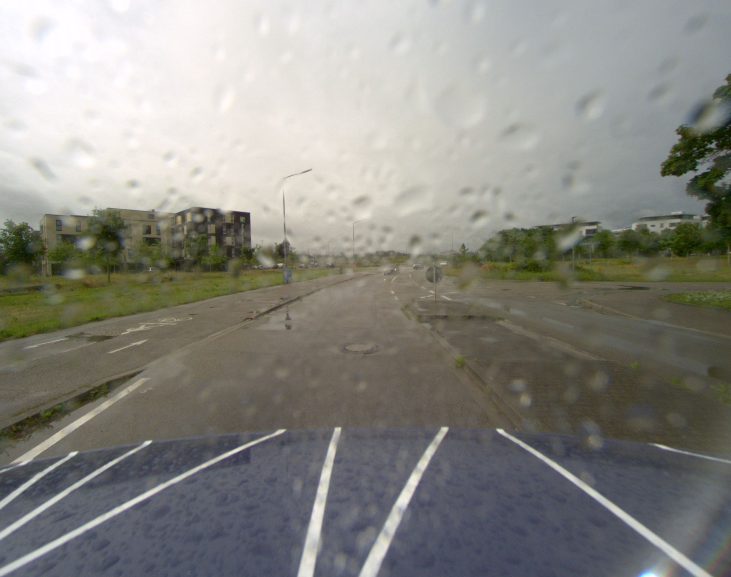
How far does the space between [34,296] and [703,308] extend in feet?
99.4

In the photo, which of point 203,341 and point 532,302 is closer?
point 203,341

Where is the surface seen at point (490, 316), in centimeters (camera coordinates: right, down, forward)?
(352, 78, 951)

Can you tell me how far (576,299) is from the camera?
14.7 meters

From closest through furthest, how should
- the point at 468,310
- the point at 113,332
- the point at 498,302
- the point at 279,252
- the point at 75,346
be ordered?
the point at 75,346 < the point at 113,332 < the point at 468,310 < the point at 498,302 < the point at 279,252

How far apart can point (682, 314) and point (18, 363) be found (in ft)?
49.8

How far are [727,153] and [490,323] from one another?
12.9m

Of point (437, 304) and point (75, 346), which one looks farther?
point (437, 304)

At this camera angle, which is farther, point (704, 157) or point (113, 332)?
point (704, 157)

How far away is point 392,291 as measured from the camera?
18.8m

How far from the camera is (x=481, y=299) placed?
14443 mm

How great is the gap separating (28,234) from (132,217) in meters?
51.6

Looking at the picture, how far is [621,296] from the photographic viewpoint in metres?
14.8

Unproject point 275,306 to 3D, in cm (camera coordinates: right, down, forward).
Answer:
(-350, 68, 1188)

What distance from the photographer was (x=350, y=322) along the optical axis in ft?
29.3

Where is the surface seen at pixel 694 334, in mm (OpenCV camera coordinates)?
(7054, 956, 7581)

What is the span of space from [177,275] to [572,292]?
40.3 metres

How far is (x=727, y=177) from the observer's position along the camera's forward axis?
1330cm

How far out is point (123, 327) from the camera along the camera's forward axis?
7826mm

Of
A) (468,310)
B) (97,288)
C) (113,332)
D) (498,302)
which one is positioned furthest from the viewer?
(97,288)

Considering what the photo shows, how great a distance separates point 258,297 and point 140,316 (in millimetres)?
6106

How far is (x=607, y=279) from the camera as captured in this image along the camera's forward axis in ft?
84.8

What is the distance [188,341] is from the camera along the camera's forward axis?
6.77 meters
